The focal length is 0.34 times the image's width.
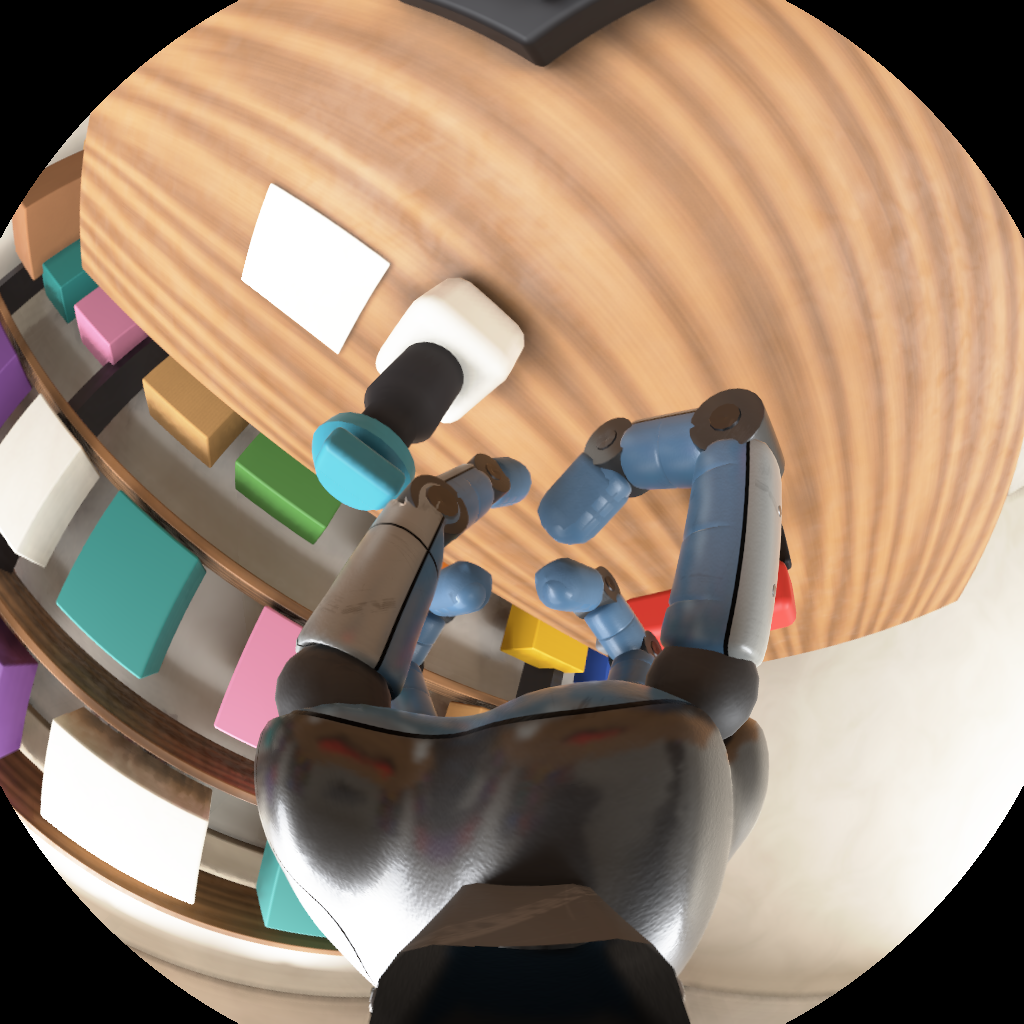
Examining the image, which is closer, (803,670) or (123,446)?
(123,446)

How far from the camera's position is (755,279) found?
6.94 inches

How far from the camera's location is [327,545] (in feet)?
3.721

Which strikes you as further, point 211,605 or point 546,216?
point 211,605

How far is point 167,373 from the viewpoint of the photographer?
0.548 meters

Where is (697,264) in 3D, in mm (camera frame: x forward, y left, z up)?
(186, -136, 182)

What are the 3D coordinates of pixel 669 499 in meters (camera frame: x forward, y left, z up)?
(0.383, -0.185, 0.015)

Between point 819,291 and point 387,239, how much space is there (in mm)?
356

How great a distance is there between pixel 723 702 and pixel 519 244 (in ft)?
0.948

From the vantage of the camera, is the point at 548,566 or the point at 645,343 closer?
the point at 548,566

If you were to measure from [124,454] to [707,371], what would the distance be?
153.9 centimetres

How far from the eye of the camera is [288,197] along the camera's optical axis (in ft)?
0.587

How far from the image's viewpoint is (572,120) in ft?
0.405

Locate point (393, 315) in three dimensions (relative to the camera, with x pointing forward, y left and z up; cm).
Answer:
(28.2, 11.2, 18.6)

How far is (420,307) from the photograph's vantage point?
19.9 centimetres

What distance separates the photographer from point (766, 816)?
0.992 m

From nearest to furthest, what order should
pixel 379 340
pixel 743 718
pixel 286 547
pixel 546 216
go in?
pixel 743 718 < pixel 546 216 < pixel 379 340 < pixel 286 547

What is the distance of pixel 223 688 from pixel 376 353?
43.43 inches

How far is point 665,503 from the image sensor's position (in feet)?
1.279

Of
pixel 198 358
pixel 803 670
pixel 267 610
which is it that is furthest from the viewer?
pixel 803 670

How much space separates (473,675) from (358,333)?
1.366 metres

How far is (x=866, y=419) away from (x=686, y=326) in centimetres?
22.4

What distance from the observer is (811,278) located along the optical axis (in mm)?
153
